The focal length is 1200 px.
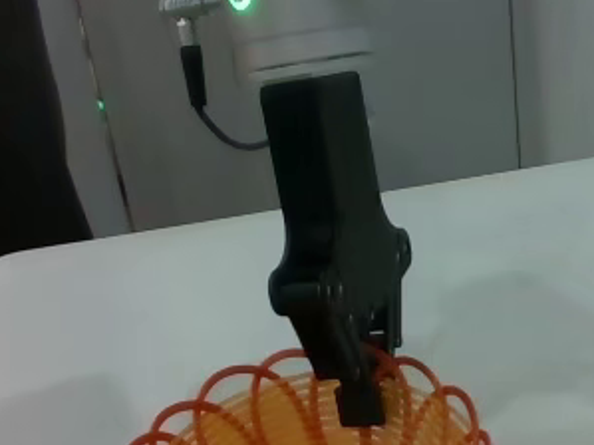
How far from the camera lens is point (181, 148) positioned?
2031 millimetres

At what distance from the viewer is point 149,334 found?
67.3 cm

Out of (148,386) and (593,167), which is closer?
(148,386)

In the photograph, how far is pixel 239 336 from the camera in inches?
25.98

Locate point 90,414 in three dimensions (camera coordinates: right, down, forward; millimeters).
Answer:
(-101, 95, 606)

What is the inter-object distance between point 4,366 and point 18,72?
740 millimetres

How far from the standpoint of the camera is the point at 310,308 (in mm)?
446

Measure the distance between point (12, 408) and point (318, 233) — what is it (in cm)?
24.5

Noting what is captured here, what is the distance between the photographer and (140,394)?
0.618 metres

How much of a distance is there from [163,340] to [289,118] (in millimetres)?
259

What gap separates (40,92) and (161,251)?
66.5 centimetres

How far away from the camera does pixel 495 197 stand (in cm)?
78.9

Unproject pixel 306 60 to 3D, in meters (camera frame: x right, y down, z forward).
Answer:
(0.004, -0.057, 0.431)

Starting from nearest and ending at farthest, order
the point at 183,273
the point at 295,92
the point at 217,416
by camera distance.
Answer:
the point at 295,92, the point at 217,416, the point at 183,273

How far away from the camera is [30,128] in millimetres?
1383

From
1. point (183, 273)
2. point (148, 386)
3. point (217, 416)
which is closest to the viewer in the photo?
point (217, 416)

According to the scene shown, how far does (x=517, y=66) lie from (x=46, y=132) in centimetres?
92.7

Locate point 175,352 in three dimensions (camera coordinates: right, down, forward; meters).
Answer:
(-0.064, 0.070, 0.652)

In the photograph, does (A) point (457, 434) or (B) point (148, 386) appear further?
(B) point (148, 386)

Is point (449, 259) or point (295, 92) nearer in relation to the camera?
point (295, 92)

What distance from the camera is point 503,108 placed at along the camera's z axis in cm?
207.4

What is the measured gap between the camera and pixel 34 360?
663mm

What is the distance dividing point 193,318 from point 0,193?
2.542 feet
